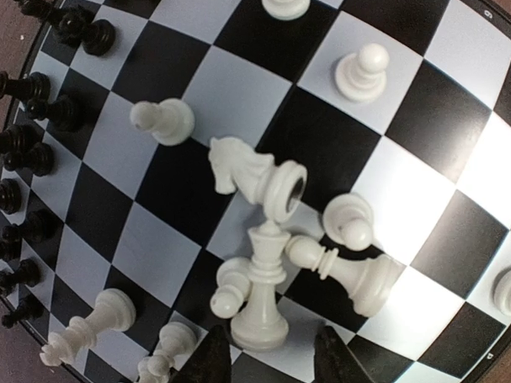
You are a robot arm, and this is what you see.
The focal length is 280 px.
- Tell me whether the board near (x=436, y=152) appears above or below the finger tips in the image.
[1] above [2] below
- 1
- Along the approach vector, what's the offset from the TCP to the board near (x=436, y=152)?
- 1.7 centimeters
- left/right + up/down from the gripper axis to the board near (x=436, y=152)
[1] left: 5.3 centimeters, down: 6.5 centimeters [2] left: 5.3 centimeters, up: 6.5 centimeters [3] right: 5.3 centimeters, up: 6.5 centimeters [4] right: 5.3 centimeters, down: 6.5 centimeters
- 3
